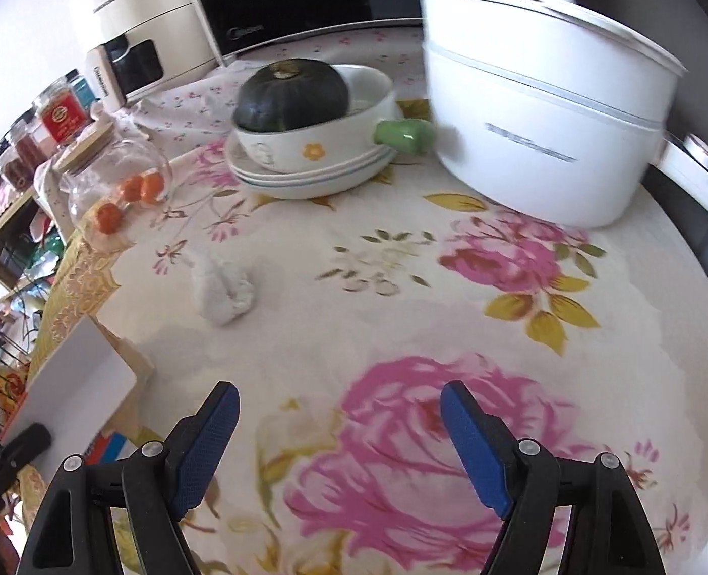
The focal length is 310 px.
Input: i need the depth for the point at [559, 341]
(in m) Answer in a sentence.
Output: From where the picture was taken, the point at [559, 341] is about 0.164 m away.
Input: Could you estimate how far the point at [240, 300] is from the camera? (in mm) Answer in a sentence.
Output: In this image, the depth of the point at [240, 300] is roughly 209 mm.
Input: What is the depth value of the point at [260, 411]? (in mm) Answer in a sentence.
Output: The point at [260, 411] appears at a camera distance of 167 mm.
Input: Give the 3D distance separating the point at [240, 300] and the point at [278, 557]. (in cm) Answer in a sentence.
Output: The distance from the point at [240, 300] to the point at [278, 557] is 16.9 cm.
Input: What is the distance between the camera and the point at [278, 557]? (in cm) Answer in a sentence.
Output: The range from the camera to the point at [278, 557] is 11.6 cm.
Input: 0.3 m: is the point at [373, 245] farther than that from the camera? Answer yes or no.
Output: no
